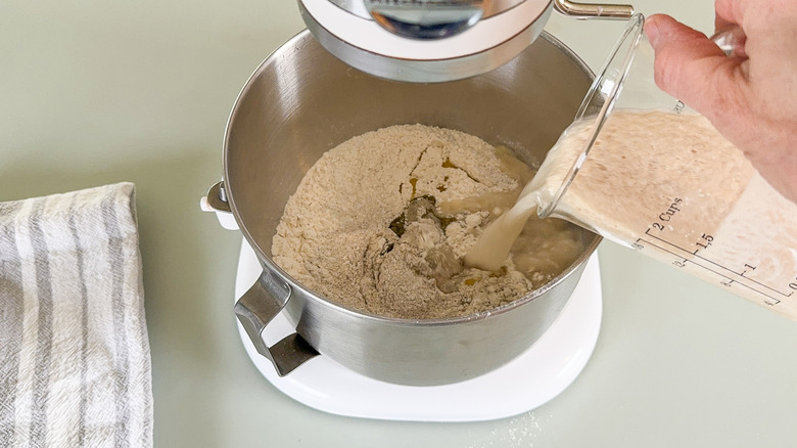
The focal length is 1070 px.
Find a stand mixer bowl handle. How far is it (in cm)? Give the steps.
Location: (261, 318)
Edges: (252, 285), (293, 368)
Apparent span = sqrt((293 - 252)**2 + (368 - 285)**2) = 93 px
Real span ~ 5.1 cm
Distance from the camera = focal length * real span / apparent span = 1070 * 5.1 / 93 = 58.7 cm
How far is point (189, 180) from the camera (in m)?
0.758
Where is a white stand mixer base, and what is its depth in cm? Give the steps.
Location: (456, 397)
Edges: (263, 372), (591, 354)
Apparent span = sqrt((591 - 263)**2 + (372 - 354)**2) = 328 px
Real span ~ 20.4 cm
Distance from the camera = focal length * real span / apparent span = 1070 * 20.4 / 328 = 66.5 cm
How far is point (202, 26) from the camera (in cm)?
83.2
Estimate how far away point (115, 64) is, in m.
0.810
